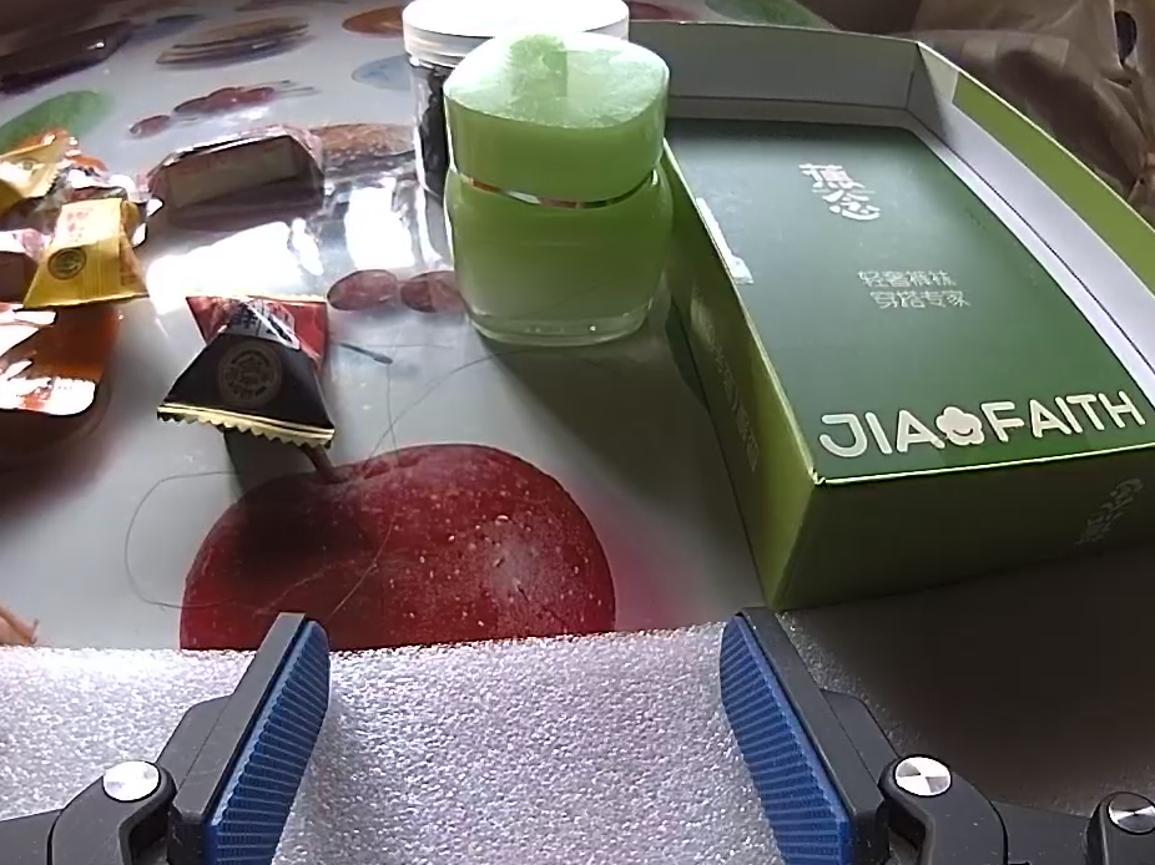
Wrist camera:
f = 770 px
with the rounded lid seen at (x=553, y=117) as reference, is the green box seen at (x=954, y=359) up or down in the image

down

For grasp planning: is the width of the green jar less than 0.077 m? True or false?

true

In the image, is the green box seen at (x=954, y=359) up or down from the green jar?

down

For the green jar, the stationary target, which direction must the green box seen at (x=954, y=359) be moved horizontally in the image?

left

Quick one: in the image, is the rounded lid right of the green box seen at (x=954, y=359) or left of it?

left

